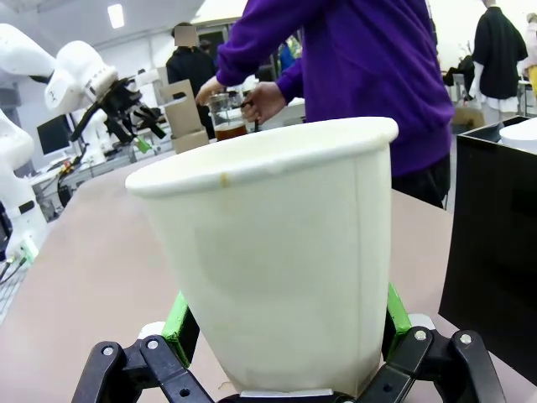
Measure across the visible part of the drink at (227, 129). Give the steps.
Physical span ≈ 7.9 cm
Edges: (216, 133), (245, 125)
Apparent span = √((245 - 216)² + (133 - 125)²) = 30 px
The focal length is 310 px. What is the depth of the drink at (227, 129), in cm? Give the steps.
Distance from the camera = focal length · physical span / apparent span = 310 · 7.9 / 30 = 81.6 cm
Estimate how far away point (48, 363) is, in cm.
21.9
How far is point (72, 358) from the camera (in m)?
0.228
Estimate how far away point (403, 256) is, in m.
0.290
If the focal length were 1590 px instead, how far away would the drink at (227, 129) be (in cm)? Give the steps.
Distance from the camera = focal length · physical span / apparent span = 1590 · 7.9 / 30 = 418.7 cm
